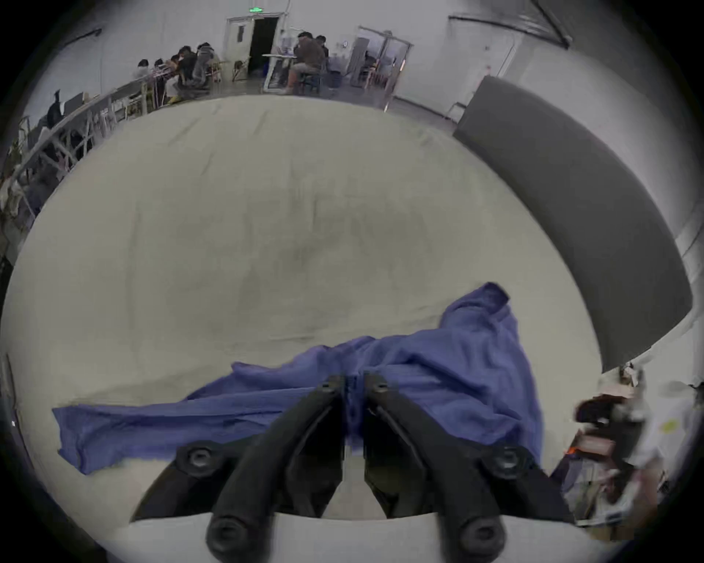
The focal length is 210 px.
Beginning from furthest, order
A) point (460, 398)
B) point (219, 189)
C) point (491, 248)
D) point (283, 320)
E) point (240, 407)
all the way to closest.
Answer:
point (491, 248) > point (219, 189) > point (283, 320) > point (460, 398) > point (240, 407)

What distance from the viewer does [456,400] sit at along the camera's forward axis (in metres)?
0.13

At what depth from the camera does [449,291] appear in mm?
276

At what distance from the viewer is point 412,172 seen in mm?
448

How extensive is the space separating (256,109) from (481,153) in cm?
108.5

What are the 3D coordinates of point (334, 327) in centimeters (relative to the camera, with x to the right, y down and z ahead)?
(-1.8, 4.7, 20.9)

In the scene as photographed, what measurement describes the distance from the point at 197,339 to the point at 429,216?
1.293ft

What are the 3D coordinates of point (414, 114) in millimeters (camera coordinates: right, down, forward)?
(1544, -4189, 3968)

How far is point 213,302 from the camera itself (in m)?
0.18

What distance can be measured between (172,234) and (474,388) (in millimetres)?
379

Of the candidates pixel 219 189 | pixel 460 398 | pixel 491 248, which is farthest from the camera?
pixel 491 248

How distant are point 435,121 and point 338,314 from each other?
248.65 inches

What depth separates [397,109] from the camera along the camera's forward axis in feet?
12.37

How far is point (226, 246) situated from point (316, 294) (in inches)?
4.97

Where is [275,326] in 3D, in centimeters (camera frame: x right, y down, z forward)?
(-7.5, 4.4, 19.3)

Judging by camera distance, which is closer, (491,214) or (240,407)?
(240,407)

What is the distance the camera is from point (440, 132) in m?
0.92

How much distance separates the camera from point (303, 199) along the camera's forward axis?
294 mm

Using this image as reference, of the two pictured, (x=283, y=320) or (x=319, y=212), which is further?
(x=319, y=212)

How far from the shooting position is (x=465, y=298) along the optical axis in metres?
0.27

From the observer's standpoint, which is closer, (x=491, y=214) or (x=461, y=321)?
(x=461, y=321)

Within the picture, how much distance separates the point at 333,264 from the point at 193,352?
0.18 meters

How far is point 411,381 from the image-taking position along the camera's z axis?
0.14m
